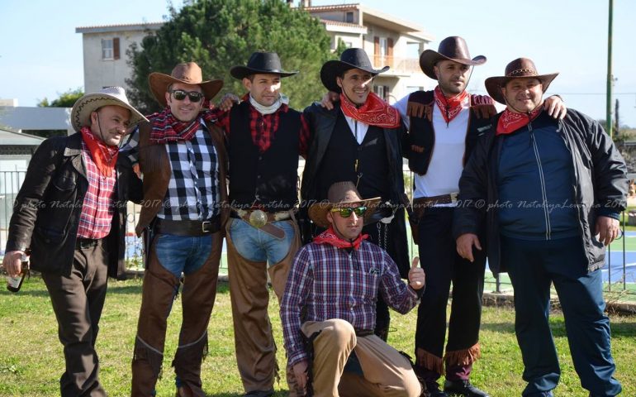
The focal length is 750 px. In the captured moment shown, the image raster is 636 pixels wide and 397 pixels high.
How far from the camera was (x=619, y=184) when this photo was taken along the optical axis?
14.3 ft

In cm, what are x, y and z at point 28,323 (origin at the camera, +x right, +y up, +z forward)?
(-280, -121, 724)

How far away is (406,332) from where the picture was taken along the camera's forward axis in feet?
21.8

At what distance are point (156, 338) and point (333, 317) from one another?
45.8 inches

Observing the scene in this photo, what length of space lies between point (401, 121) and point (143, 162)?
170cm

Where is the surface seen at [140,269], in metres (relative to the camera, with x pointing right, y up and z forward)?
(-2.40, -0.95, 10.08)

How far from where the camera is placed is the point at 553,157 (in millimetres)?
4355

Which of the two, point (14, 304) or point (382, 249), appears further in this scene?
point (14, 304)

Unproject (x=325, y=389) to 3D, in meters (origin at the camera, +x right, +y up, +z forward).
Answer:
(0.04, -1.02, 4.01)

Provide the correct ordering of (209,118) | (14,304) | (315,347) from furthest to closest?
(14,304) → (209,118) → (315,347)

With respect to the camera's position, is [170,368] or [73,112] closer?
[73,112]

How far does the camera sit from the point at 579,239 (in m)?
4.32

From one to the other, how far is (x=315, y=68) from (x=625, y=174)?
2389 cm

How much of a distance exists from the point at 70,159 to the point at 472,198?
7.78 feet

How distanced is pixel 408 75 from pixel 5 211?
3683 cm

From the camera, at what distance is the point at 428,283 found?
15.6 ft

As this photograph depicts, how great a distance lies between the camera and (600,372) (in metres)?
4.24

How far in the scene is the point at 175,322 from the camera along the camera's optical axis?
6984 mm

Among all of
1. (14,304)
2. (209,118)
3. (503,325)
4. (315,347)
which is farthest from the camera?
(14,304)

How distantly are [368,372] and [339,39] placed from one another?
34864mm

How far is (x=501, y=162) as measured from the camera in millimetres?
4512

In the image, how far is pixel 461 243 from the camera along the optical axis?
15.0 ft
